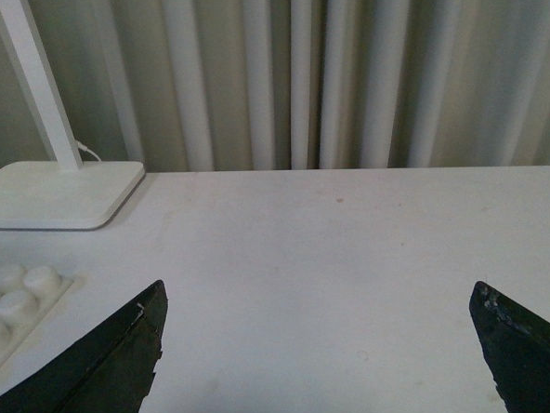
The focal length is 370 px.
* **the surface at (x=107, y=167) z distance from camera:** 55 cm.
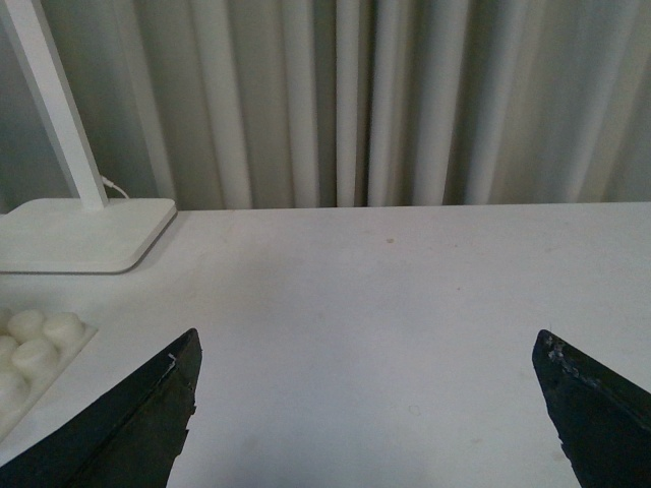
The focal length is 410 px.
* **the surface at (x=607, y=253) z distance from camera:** 47 cm.
